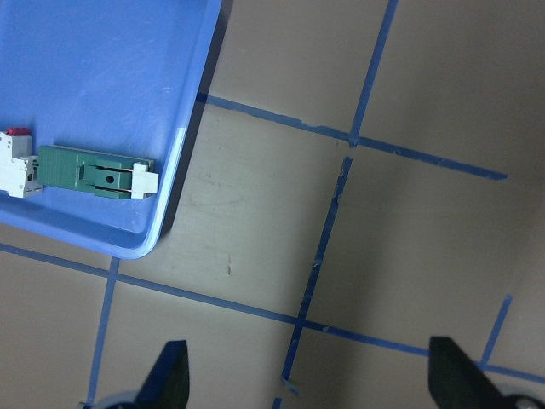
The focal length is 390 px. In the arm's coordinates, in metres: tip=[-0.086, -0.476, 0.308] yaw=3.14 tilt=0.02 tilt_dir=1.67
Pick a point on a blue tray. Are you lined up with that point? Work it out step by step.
Blue tray: pixel (100, 76)
Going straight down, the gripper lands at: (286, 218)
Gap right in the picture: about -0.206 m
Gap up in the picture: about 0.169 m
Picture right, in the arm's axes = (cos(yaw), sin(yaw)) = (cos(3.14), sin(3.14)) = (-1.000, 0.002)
Picture up, in the arm's axes = (-sin(yaw), cos(yaw)) = (-0.002, -1.000)
Move = gap right * picture right + gap up * picture up = -0.206 * (-1.000, 0.002) + 0.169 * (-0.002, -1.000) = (0.206, -0.169) m
Target = tip + move = (-0.086, -0.476) + (0.206, -0.169) = (0.120, -0.645) m
Distance to move = sqrt(0.206^2 + (-0.169)^2) = 0.266 m
Lined up (within 0.02 m)? 0.266 >= 0.02, so no
